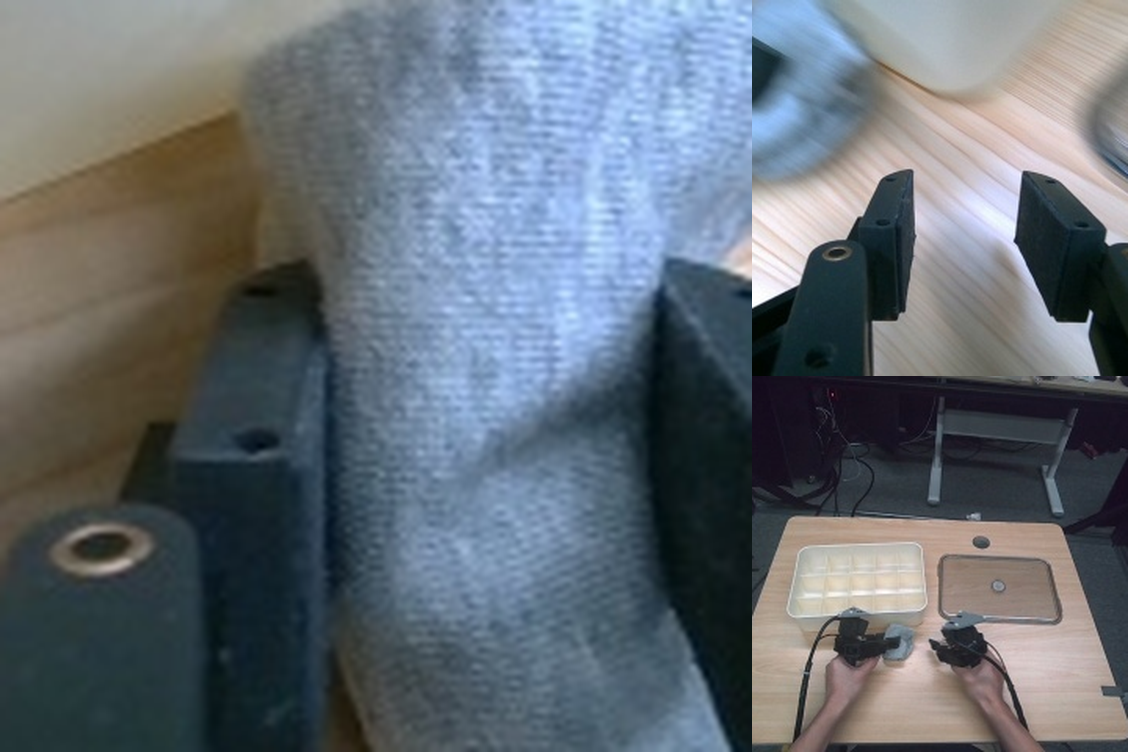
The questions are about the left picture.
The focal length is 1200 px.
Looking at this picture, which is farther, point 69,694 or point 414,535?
point 414,535

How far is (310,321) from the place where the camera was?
90 mm

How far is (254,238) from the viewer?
0.400ft

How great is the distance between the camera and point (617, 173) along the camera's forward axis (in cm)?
9.0

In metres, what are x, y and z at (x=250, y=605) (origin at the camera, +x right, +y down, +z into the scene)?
(-0.008, 0.014, 0.075)

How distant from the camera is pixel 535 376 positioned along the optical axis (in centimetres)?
8.8

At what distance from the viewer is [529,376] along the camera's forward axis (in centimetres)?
8.8

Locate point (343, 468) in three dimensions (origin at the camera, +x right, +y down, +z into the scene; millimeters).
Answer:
(-2, 7, 87)

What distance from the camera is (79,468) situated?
0.346 ft

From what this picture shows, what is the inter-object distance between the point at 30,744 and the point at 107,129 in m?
0.063

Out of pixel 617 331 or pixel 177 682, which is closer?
pixel 177 682

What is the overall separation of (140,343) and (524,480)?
42 millimetres

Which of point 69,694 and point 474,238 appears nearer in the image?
point 69,694

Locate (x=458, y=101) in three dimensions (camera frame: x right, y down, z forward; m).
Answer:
(0.006, -0.020, 0.085)

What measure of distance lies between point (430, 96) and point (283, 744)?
45mm

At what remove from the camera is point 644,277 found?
9.3 cm

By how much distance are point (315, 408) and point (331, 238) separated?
1.4 cm

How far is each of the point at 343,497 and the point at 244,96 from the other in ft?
0.105

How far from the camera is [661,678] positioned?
90 mm

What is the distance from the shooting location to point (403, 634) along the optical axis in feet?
0.281
